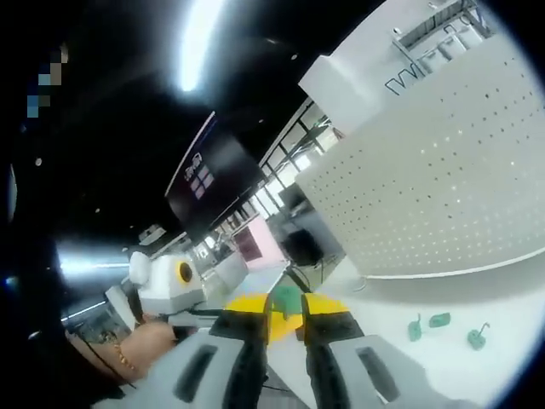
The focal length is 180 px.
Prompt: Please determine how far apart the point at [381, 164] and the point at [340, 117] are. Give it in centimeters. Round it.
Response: 261 cm

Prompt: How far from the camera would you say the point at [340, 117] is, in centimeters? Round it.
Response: 242 cm

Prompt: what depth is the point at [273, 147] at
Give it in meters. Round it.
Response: 4.93 m

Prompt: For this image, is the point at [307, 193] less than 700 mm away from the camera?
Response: yes

